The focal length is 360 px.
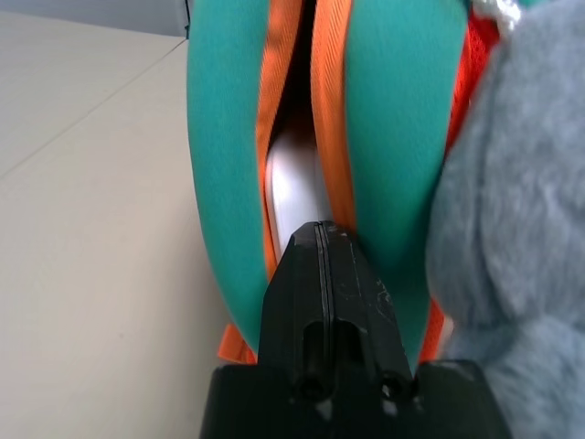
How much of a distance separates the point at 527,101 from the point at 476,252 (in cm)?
3.8

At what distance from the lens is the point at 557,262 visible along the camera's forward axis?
0.245 ft

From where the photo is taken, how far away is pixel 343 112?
0.337ft

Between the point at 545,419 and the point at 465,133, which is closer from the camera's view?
the point at 545,419

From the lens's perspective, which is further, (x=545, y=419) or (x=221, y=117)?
(x=221, y=117)

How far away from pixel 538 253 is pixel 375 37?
0.065m

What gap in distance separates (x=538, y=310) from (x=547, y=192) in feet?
0.084

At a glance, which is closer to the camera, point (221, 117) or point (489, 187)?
point (489, 187)

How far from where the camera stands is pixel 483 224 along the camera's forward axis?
0.084 m

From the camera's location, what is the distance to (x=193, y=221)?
0.331 metres

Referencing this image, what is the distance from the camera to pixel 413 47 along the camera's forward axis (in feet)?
0.305

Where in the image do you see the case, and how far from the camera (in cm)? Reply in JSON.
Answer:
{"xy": [294, 187], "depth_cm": 12.1}

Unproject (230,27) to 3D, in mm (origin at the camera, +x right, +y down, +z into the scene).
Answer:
(-19, -60, 111)

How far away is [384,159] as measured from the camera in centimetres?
10.0

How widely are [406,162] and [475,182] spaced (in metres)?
0.019

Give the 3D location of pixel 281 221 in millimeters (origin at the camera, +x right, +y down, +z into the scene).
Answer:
(-4, 0, 118)

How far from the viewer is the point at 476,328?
8.4 cm

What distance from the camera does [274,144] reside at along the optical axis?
0.412 ft
